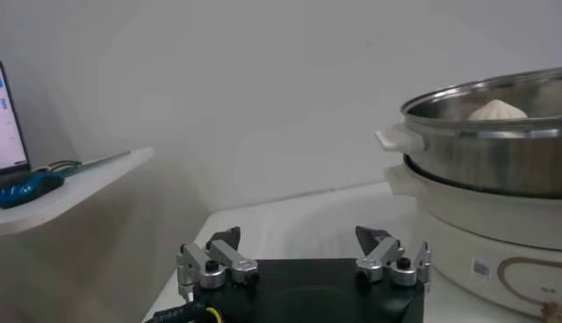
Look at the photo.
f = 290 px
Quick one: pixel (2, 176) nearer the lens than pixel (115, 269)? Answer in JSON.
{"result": true}

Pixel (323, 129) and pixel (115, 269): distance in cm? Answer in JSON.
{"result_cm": 70.8}

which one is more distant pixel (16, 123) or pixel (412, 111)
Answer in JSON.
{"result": "pixel (16, 123)"}

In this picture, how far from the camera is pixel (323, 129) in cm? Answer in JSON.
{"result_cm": 67.8}

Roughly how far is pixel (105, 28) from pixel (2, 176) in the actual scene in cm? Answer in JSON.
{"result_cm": 39.4}

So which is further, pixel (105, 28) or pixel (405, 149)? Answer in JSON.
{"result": "pixel (105, 28)"}

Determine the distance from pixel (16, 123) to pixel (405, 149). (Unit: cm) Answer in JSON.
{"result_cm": 78.8}

